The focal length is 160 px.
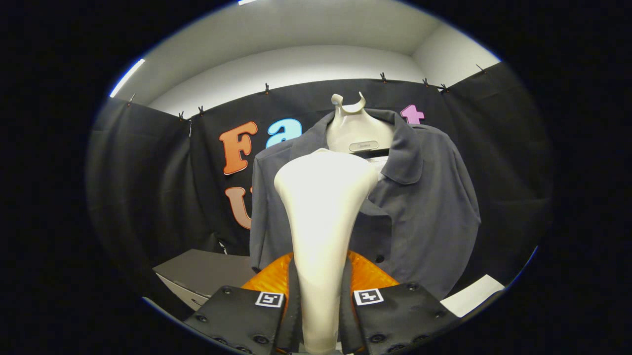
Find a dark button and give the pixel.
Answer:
[379,258]

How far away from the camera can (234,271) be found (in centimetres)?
39.6

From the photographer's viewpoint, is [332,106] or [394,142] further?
[332,106]

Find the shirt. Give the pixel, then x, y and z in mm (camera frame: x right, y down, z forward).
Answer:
(419,207), at (158, 51, 214)

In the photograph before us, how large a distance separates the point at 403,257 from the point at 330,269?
0.18 meters

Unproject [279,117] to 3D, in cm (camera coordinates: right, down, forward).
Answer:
(-25.2, -43.2, 88.1)

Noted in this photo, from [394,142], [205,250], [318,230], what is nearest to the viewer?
[318,230]

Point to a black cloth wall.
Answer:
(148, 187)

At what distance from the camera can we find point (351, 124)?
0.26m

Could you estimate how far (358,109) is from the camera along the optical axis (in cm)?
25.8

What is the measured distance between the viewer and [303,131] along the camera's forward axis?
2.876 ft

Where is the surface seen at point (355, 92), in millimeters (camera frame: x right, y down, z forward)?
(223, -631, 846)

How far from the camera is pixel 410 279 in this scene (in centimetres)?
19.0

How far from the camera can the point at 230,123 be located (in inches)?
34.64

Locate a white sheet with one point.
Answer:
[471,295]

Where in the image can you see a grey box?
[202, 271]

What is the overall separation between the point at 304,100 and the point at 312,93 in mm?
77

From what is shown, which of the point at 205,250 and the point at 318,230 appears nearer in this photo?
the point at 318,230

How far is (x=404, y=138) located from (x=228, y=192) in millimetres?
1048

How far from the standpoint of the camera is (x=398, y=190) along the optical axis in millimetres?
220

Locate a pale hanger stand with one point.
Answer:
[354, 130]

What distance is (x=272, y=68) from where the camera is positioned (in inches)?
35.15

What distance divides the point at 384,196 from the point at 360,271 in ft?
0.51
